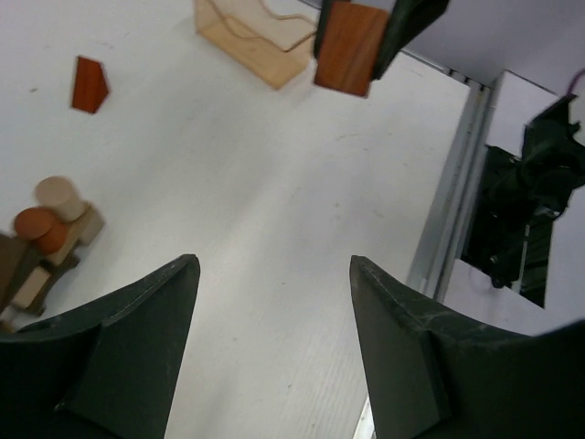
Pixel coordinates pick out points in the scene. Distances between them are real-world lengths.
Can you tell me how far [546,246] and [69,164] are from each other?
58.6cm

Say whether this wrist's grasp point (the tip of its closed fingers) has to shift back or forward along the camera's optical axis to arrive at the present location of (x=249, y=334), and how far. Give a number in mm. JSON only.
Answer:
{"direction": "forward", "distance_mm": 190}

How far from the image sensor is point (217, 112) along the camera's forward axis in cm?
45.1

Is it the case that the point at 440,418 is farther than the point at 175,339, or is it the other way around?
the point at 175,339

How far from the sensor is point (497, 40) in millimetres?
575

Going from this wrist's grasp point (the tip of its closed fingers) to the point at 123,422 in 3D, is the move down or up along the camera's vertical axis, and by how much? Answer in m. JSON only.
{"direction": "down", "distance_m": 0.031}

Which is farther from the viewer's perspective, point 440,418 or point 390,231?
point 390,231

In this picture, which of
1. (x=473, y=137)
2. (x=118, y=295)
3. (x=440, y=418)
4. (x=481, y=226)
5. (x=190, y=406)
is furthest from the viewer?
(x=473, y=137)

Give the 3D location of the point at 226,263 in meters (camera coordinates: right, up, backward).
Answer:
(-0.060, -0.042, -0.366)

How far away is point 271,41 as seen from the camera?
43.7cm

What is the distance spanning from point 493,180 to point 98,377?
52.6cm

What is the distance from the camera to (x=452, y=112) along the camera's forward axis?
0.542 meters

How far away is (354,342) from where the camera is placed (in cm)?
35.6

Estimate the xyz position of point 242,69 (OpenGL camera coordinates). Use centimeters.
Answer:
(-6.0, 21.2, -49.5)

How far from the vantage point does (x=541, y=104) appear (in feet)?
1.924

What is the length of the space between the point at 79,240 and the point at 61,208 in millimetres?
53

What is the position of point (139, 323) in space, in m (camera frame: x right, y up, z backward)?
(-0.038, -0.026, -0.092)

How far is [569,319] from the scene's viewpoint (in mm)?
421

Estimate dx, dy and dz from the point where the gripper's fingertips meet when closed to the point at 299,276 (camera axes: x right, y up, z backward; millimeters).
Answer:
(20, -39, -226)

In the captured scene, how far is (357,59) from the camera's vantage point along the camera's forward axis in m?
0.189

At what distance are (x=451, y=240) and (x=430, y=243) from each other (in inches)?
1.26

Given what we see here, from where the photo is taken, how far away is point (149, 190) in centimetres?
38.5

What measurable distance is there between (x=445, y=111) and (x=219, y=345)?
0.465 m

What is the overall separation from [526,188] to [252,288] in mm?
322

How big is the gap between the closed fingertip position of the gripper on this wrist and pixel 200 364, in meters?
0.214

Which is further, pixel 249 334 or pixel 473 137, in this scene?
pixel 473 137

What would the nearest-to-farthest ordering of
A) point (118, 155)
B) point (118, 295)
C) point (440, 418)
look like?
point (440, 418), point (118, 295), point (118, 155)
